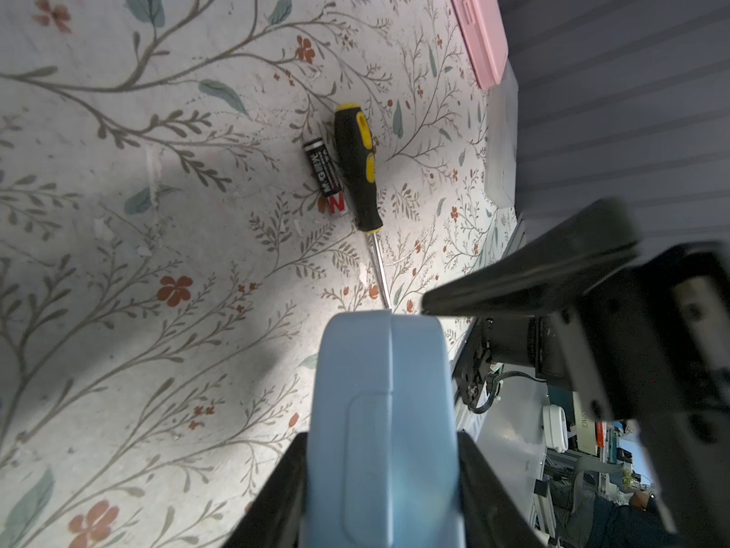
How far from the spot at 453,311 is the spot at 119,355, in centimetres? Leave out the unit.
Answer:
13.5
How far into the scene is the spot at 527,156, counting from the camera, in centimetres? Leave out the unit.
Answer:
54.9
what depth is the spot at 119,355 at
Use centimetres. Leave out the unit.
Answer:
12.5
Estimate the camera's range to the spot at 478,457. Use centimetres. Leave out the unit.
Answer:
7.9
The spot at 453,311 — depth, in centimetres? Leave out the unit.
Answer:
12.7
